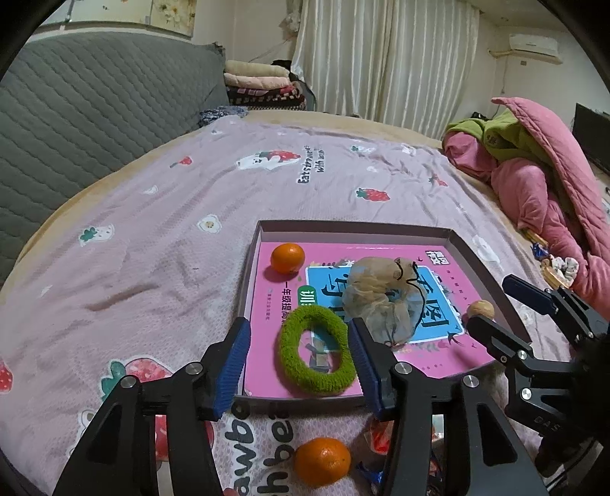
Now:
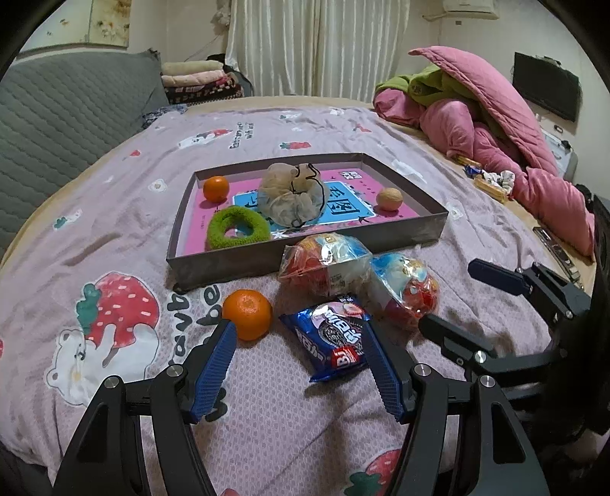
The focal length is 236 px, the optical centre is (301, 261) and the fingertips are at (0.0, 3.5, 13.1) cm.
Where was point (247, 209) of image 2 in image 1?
[328, 305]
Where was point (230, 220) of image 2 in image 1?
[308, 323]
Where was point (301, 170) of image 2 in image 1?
[404, 271]
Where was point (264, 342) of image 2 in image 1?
[334, 484]
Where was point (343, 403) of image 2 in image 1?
out of view
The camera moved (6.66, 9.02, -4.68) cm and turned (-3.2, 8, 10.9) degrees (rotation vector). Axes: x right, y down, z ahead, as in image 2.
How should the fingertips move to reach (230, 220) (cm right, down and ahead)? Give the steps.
Same point in image 1: (308, 323)
Lens distortion: small
Corrected for the turn = (308, 323) rotated by (3.2, -8, -10.9) degrees = (286, 310)
Shift in y = 310 - 220 = 90 px
Pixels from centre = 310 - 261 = 49 px
Depth = (focal length * move down - pixels from centre * move ahead) / shift = (236 * 9.02 - 49 * (-4.68)) / 90 = (2128.72 - (-229.32)) / 90 = 2358.04 / 90 = 26.2 cm
Right of the camera: about -8.3 cm
Down from the camera: about -4.8 cm
From the fingertips = (right, down, depth) - fingertips = (-8.3, -4.8, 26.2) - (0.0, 3.5, 13.1) = (-8.3, -8.3, 13.1) cm
Between the fingers? no
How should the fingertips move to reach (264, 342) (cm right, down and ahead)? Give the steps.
Same point in image 1: (334, 484)
Lens distortion: too large to triangulate
Depth: about 17.1 cm
Right of the camera: about -2.8 cm
Down from the camera: about 6.2 cm
From the fingertips = (right, down, depth) - fingertips = (-2.8, 6.2, 17.1) - (0.0, 3.5, 13.1) = (-2.8, 2.7, 4.0) cm
Between the fingers? no
